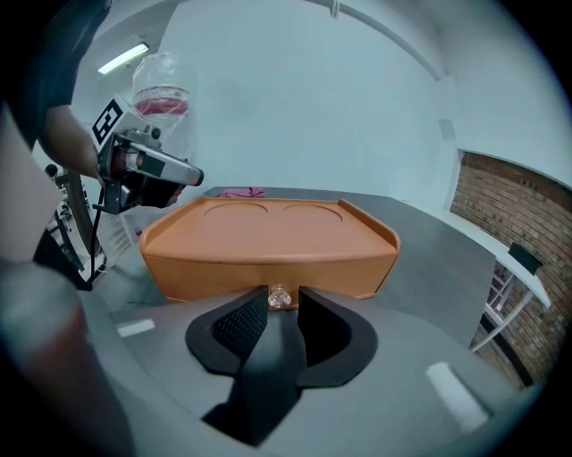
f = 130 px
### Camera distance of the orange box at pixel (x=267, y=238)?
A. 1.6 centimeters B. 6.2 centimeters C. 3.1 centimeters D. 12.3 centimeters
D

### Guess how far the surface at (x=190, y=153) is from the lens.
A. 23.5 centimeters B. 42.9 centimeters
B

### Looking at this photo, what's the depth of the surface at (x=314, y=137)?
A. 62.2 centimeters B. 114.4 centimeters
A

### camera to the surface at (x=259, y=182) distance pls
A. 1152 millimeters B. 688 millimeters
B

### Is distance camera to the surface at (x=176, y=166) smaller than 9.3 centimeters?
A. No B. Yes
A

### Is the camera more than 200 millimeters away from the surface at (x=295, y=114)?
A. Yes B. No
A

